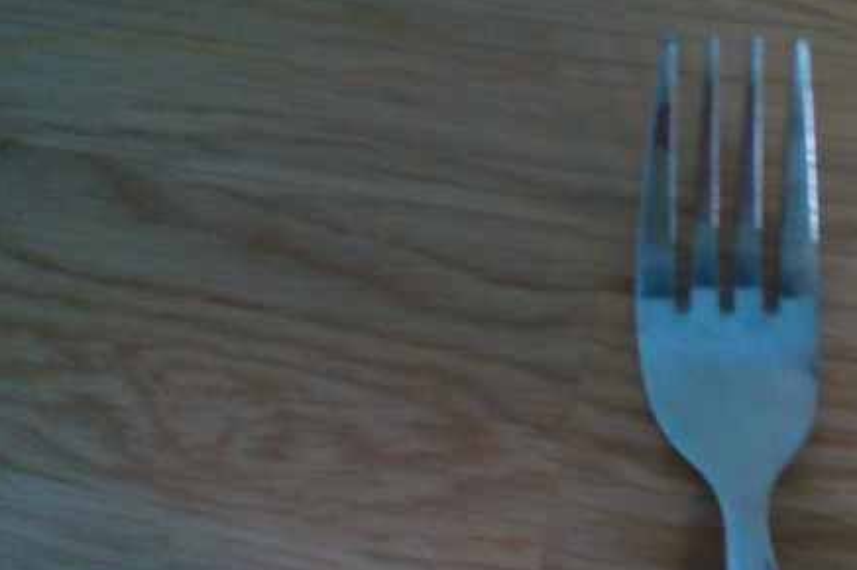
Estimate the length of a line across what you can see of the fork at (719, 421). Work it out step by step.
True size ≈ 2.2 cm
Edges: (657, 421), (812, 421)
Size in pixels = 812 - 657 = 155 px
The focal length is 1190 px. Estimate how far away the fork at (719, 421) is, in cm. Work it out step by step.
Distance from the camera = focal length * true size / size in pixels = 1190 * 2.2 / 155 = 16.9 cm
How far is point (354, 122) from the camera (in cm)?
19.6
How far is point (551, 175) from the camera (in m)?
0.19
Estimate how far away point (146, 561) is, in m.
0.18
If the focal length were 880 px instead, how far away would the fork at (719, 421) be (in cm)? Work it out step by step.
Distance from the camera = focal length * true size / size in pixels = 880 * 2.2 / 155 = 12.5 cm
